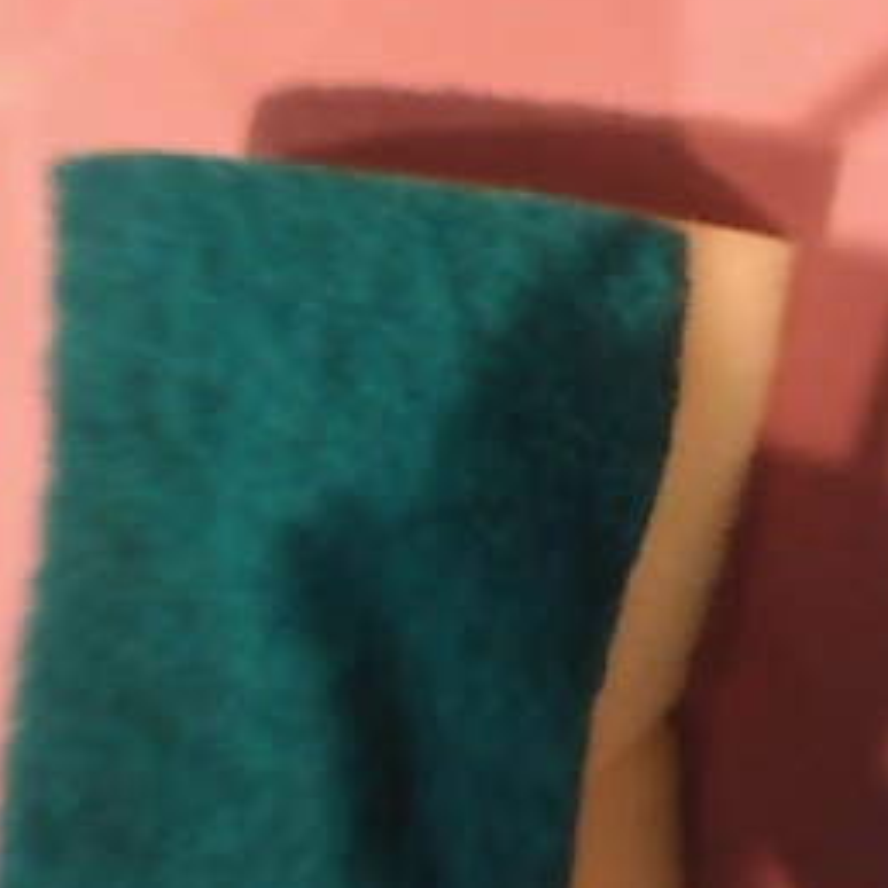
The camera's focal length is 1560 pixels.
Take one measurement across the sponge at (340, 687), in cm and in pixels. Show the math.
Actual size ≈ 6.9 cm
Edge pixels: (25, 649), (664, 728)
Size in pixels = √((664 − 25)² + (728 − 649)²) = 644 px
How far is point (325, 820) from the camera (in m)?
0.149
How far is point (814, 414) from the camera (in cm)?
15.1
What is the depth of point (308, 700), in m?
0.151
